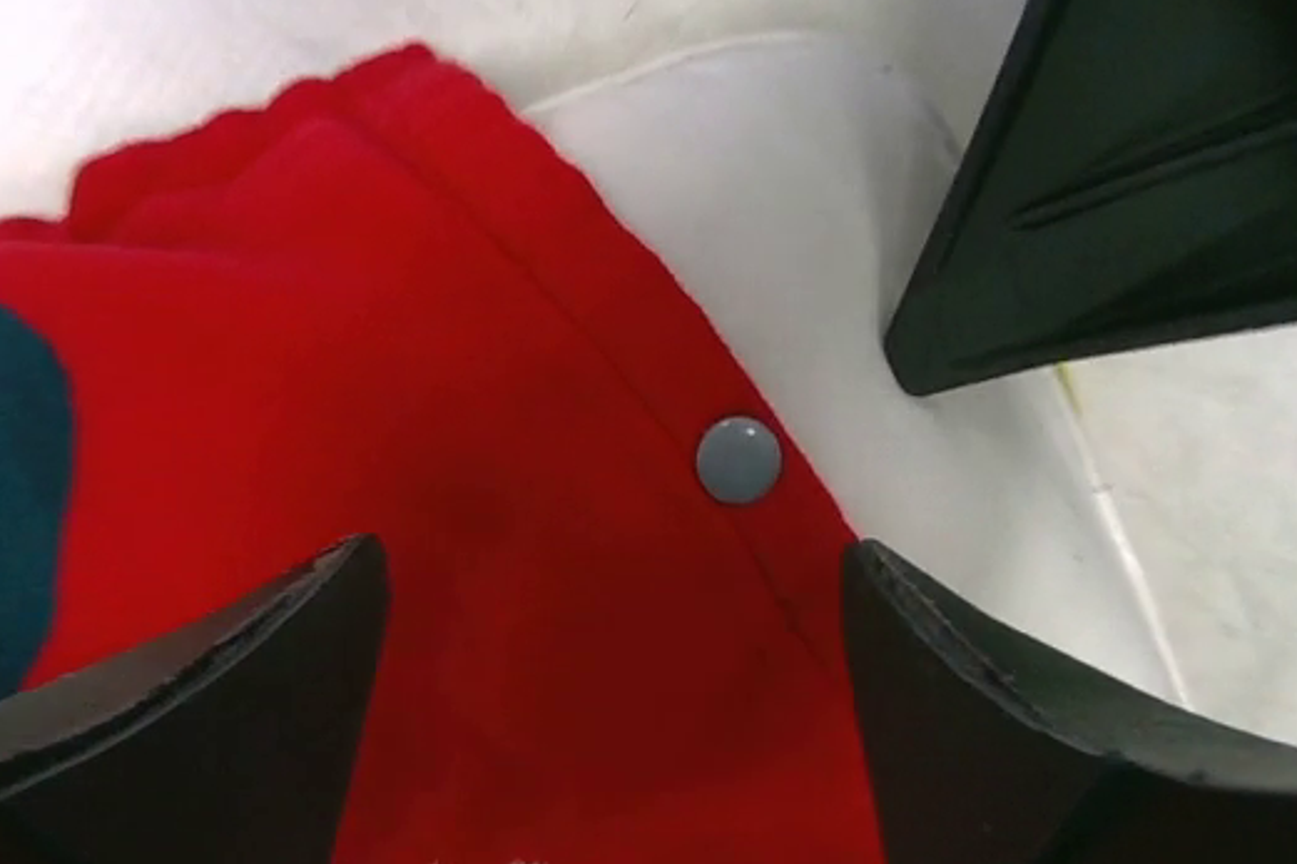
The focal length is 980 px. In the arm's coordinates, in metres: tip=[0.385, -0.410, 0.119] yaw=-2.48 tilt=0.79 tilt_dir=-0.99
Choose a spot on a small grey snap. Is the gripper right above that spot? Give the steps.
Small grey snap: pixel (735, 461)
Where the gripper would land: (613, 528)
Gap right in the picture ≈ 0.021 m
Gap up in the picture ≈ 0.011 m
Picture right, in the arm's axes = (cos(yaw), sin(yaw)) = (cos(-2.48), sin(-2.48)) = (-0.789, -0.614)
Picture up, in the arm's axes = (-sin(yaw), cos(yaw)) = (0.614, -0.789)
Move = gap right × picture right + gap up × picture up = 0.021 × (-0.789, -0.614) + 0.011 × (0.614, -0.789) = (-0.010, -0.022) m
Goal = tip + move = (0.385, -0.410) + (-0.010, -0.022) = (0.375, -0.432) m
Distance to move = √((-0.010)² + (-0.022)²) = 0.024 m
Lined up (within 0.02 m)? 0.024 ≥ 0.02, so no
